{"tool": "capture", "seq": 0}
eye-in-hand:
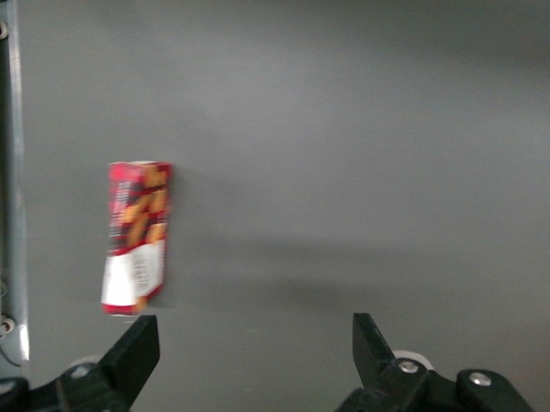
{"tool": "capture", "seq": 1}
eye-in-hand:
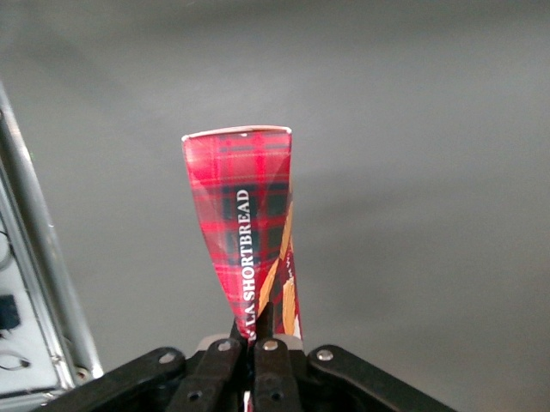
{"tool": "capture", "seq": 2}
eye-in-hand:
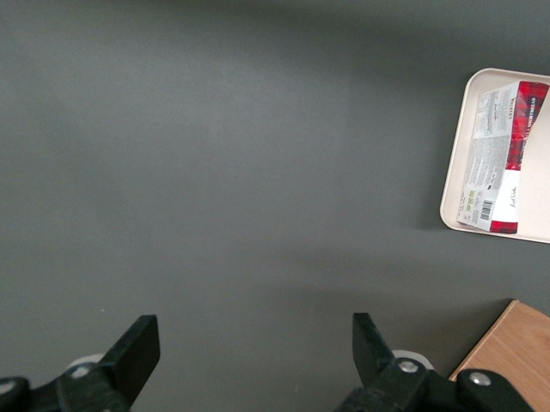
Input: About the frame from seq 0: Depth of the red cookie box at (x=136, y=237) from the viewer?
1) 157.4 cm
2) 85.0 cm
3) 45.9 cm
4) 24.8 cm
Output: 3)
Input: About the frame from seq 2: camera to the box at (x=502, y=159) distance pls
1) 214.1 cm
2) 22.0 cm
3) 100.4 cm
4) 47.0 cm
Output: 4)
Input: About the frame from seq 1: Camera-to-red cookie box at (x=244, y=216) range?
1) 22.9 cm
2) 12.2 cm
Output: 2)
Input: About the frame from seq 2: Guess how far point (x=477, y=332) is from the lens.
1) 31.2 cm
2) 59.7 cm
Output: 2)
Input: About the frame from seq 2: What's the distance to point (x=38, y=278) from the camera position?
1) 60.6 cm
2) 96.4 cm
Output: 1)
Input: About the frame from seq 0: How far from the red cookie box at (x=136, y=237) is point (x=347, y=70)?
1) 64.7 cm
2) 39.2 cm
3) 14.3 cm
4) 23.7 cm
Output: 2)
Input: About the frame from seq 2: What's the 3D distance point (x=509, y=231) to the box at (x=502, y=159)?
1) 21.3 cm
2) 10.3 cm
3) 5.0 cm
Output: 2)
